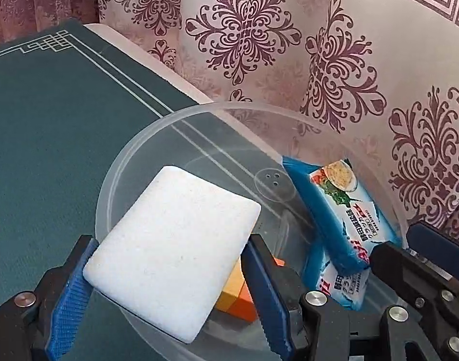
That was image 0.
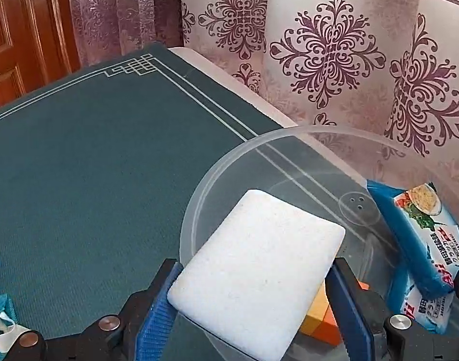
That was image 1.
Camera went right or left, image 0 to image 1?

left

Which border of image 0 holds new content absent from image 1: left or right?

right

